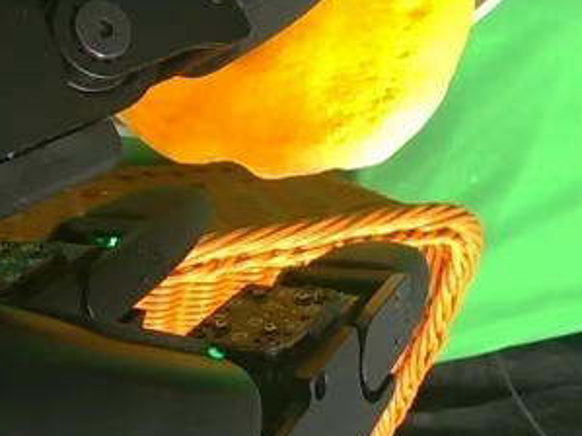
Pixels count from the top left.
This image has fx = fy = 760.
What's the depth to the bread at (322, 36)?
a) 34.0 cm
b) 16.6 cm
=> b
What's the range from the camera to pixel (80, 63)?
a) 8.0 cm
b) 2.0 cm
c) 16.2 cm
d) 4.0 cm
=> a
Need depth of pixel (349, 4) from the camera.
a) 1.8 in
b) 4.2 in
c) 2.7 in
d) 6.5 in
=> d
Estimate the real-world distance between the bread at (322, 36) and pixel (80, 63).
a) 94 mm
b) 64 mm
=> a
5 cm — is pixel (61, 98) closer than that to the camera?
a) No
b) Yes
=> a
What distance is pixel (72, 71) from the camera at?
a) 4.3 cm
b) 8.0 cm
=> b
